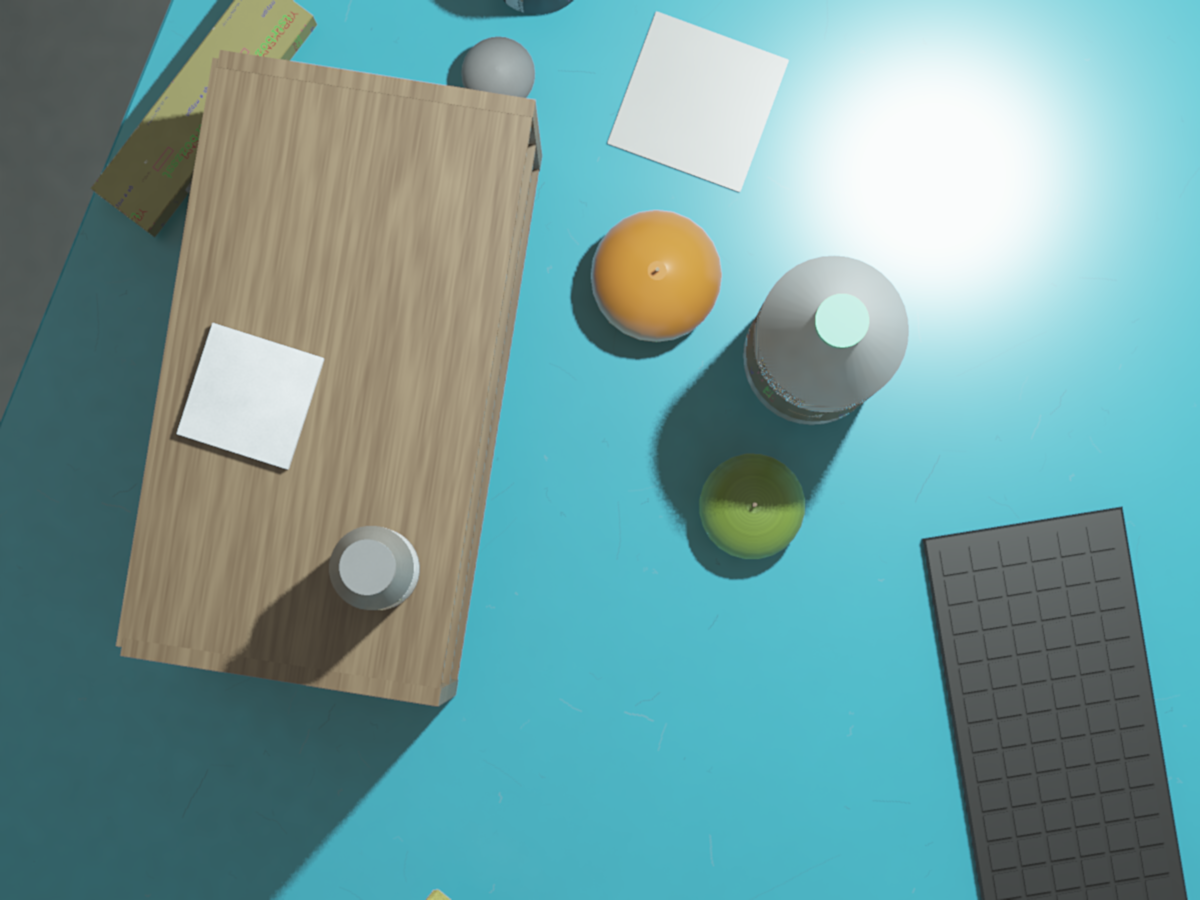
The ball at pixel (499, 67) sits 2.43 metres from the camera.
The picture puts the spot at (267, 277) at a depth of 2.20 metres.
The distance from the camera to the bottle at pixel (825, 339) is 2.16 metres.
